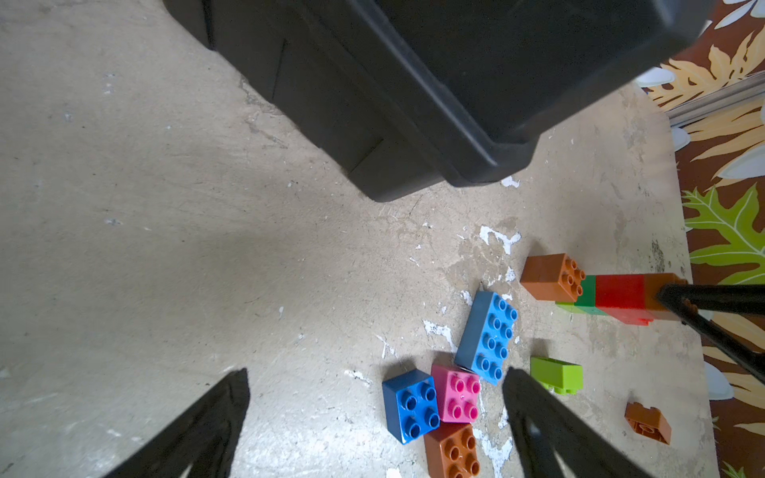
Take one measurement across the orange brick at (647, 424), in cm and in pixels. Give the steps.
Real size ≈ 3.6 cm
Edge pixels: (644, 435), (654, 407)
Size in pixels = √((654 - 644)² + (435 - 407)²) = 30 px
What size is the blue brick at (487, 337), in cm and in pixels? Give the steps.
Real size ≈ 6.1 cm
Edge pixels: (476, 373), (501, 298)
Size in pixels = √((501 - 476)² + (373 - 298)²) = 79 px
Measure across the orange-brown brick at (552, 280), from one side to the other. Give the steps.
Real size ≈ 4.4 cm
Edge pixels: (551, 300), (554, 254)
Size in pixels = √((554 - 551)² + (300 - 254)²) = 46 px
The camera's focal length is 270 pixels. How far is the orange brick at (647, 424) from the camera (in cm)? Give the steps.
Distance from the camera = focal length × real size / size in pixels = 270 × 3.6 / 30 = 32.4 cm
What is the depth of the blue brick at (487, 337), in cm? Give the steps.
Distance from the camera = focal length × real size / size in pixels = 270 × 6.1 / 79 = 20.8 cm
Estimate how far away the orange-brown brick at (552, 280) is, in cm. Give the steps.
Distance from the camera = focal length × real size / size in pixels = 270 × 4.4 / 46 = 25.8 cm
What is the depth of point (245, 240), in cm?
16.3
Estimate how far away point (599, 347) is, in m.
0.331
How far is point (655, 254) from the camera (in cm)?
45.4
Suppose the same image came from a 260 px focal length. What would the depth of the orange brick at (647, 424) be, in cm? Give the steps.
Distance from the camera = focal length × real size / size in pixels = 260 × 3.6 / 30 = 31.2 cm
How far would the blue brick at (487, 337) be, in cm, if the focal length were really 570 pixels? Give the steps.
Distance from the camera = focal length × real size / size in pixels = 570 × 6.1 / 79 = 44.0 cm
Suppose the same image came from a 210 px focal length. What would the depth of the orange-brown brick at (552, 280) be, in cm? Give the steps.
Distance from the camera = focal length × real size / size in pixels = 210 × 4.4 / 46 = 20.1 cm
